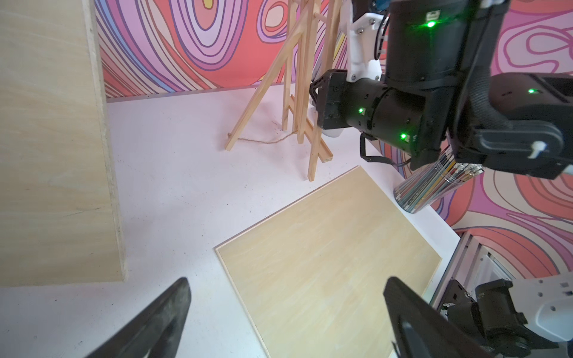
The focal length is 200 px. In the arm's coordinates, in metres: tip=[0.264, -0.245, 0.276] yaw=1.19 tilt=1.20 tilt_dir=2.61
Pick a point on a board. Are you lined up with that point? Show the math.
Board: pixel (309, 265)
Spot straight below the gripper: (224, 335)
Gap right in the picture ≈ 0.135 m
Gap up in the picture ≈ 0.101 m
Picture right, in the arm's axes = (cos(yaw), sin(yaw)) = (cos(1.19), sin(1.19)) = (0.372, 0.928)
Picture up, in the arm's axes = (-sin(yaw), cos(yaw)) = (-0.928, 0.372)
Move = gap right × picture right + gap up × picture up = 0.135 × (0.372, 0.928) + 0.101 × (-0.928, 0.372) = (-0.044, 0.163) m
Goal = tip + move = (0.264, -0.245) + (-0.044, 0.163) = (0.220, -0.082) m
Length of the move = √((-0.044)² + 0.163²) = 0.169 m
Lined up (within 0.02 m)? 0.169 ≥ 0.02, so no
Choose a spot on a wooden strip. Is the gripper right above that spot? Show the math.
Wooden strip: pixel (295, 34)
Spot straight below the gripper: (224, 335)
Gap right in the picture ≈ 0.016 m
Gap up in the picture ≈ 0.356 m
Picture right, in the arm's axes = (cos(yaw), sin(yaw)) = (cos(1.19), sin(1.19)) = (0.372, 0.928)
Picture up, in the arm's axes = (-sin(yaw), cos(yaw)) = (-0.928, 0.372)
Move = gap right × picture right + gap up × picture up = 0.016 × (0.372, 0.928) + 0.356 × (-0.928, 0.372) = (-0.324, 0.147) m
Goal = tip + move = (0.264, -0.245) + (-0.324, 0.147) = (-0.060, -0.098) m
Length of the move = √((-0.324)² + 0.147²) = 0.356 m
Lined up (within 0.02 m)? 0.356 ≥ 0.02, so no
